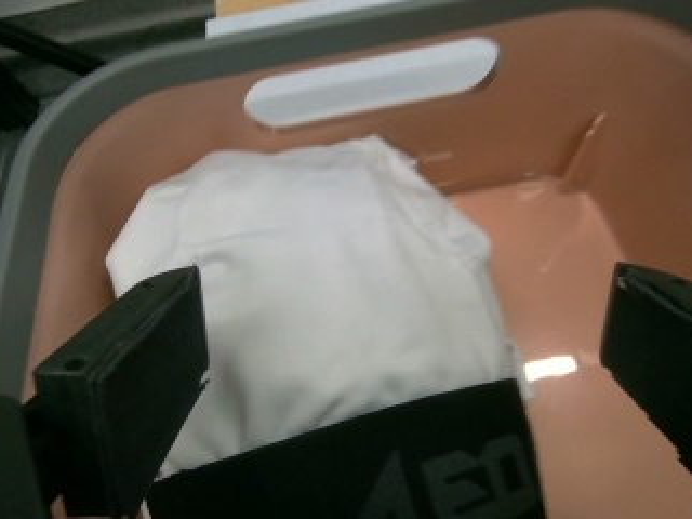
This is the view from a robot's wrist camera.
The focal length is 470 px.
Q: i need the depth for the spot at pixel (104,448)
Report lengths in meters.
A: around 0.061m
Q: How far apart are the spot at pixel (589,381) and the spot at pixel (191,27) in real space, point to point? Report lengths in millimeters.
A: around 1372mm
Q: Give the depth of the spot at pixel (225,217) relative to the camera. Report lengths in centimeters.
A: around 12.6cm
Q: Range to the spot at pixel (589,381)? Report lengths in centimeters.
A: around 16.6cm
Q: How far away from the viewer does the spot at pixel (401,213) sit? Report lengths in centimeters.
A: around 13.2cm
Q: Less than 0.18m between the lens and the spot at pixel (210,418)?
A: yes
